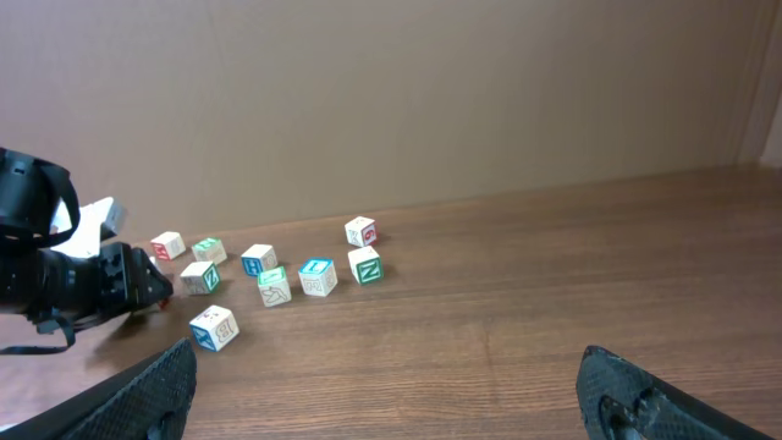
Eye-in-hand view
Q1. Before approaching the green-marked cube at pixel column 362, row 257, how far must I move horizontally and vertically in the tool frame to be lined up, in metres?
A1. left: 0.031m, then down: 0.157m

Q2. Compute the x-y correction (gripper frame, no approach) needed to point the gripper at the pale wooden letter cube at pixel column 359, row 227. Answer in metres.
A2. left: 0.039m, then down: 0.157m

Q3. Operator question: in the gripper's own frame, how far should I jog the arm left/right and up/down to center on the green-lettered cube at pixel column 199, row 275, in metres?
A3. left: 0.227m, then down: 0.187m

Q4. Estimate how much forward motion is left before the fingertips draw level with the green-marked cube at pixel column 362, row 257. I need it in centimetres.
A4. 32.2cm

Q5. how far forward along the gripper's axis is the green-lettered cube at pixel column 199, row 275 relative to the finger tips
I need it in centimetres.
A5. 32.8cm

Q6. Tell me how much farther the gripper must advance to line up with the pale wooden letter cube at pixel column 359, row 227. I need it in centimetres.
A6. 39.9cm

